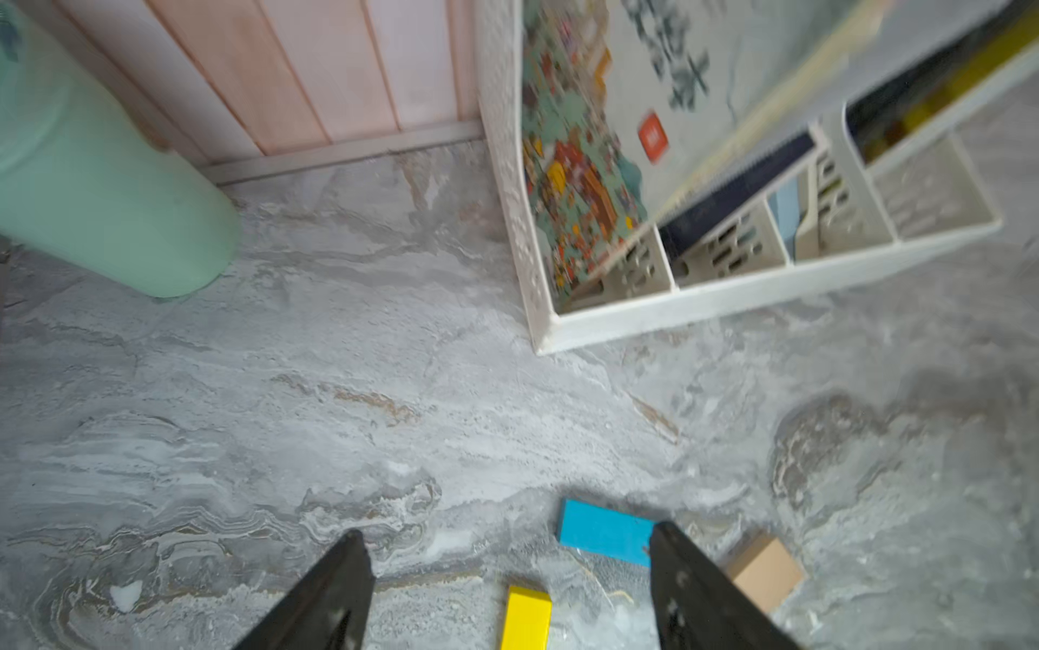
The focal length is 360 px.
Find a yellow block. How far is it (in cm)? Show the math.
Pixel: (527, 615)
Opposite edges: (505, 617), (550, 624)
Apparent span = √((550 − 505)² + (624 − 617)²) = 46 px
Actual span ≈ 3.1 cm
Distance = focal length × actual span / apparent span = 360 × 3.1 / 46 = 24.3 cm
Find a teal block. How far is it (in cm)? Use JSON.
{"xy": [603, 531], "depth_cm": 26.3}
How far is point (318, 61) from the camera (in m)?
0.30
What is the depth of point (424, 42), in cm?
30.2
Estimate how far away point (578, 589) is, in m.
0.27
